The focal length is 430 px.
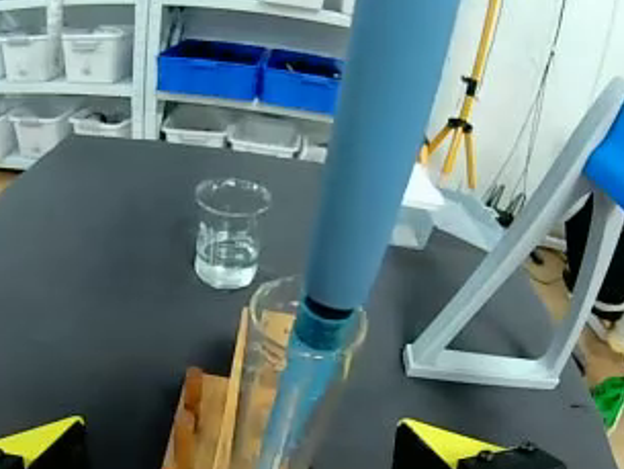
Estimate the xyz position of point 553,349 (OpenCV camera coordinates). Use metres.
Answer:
(0.229, 0.098, 0.347)

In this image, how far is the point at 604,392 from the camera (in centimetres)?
125.8

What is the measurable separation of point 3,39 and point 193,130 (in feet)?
3.458

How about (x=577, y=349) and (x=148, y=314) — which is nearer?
(x=148, y=314)

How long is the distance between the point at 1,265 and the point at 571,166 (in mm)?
485

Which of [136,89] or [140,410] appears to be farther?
[136,89]

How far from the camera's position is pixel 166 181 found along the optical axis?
1.770 feet

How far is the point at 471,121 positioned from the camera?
2.301m

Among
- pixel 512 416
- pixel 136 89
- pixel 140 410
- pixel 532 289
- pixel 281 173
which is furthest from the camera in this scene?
pixel 136 89

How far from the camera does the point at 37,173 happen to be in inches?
19.79

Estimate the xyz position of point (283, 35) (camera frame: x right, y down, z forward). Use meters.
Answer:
(-0.118, -1.037, 2.089)

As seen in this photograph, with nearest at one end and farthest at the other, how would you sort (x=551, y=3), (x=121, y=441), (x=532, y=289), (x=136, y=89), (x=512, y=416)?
(x=121, y=441)
(x=512, y=416)
(x=532, y=289)
(x=136, y=89)
(x=551, y=3)

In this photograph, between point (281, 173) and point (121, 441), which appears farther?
point (281, 173)

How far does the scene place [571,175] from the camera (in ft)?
0.797

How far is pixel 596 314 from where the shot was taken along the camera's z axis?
4.409 ft

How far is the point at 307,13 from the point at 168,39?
0.726 metres

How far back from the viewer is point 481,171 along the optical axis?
8.078 feet

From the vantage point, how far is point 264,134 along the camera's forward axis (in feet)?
6.704

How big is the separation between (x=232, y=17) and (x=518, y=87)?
5.271ft

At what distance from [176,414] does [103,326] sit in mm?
115

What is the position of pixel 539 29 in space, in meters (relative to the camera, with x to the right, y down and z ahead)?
(1.310, -1.153, 1.990)

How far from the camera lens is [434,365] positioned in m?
0.339

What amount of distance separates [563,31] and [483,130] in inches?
32.50
